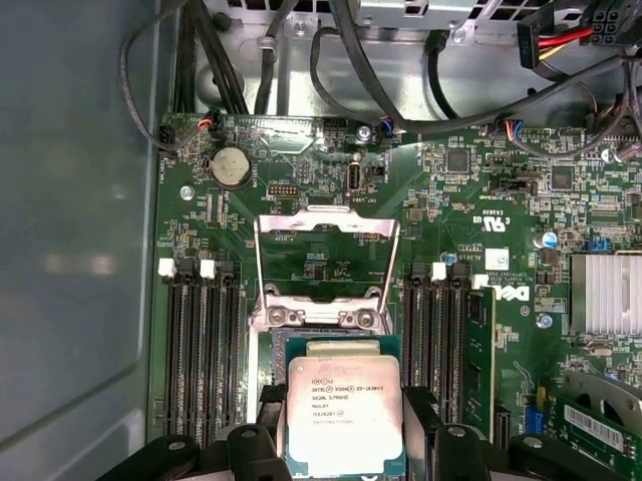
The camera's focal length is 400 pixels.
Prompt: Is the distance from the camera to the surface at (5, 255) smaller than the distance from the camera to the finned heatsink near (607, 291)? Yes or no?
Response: yes

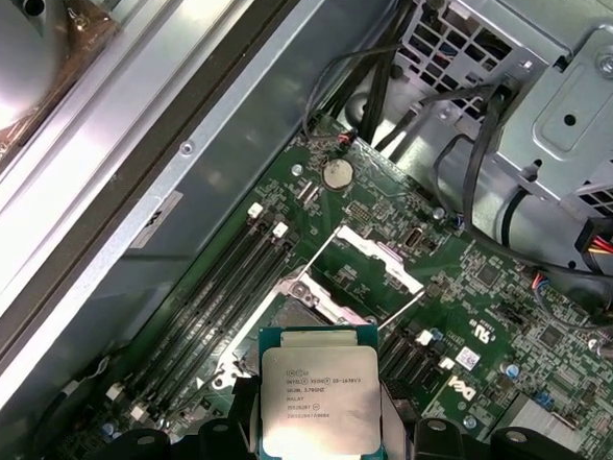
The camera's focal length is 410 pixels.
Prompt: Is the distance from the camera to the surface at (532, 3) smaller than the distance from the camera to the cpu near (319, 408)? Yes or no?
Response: no

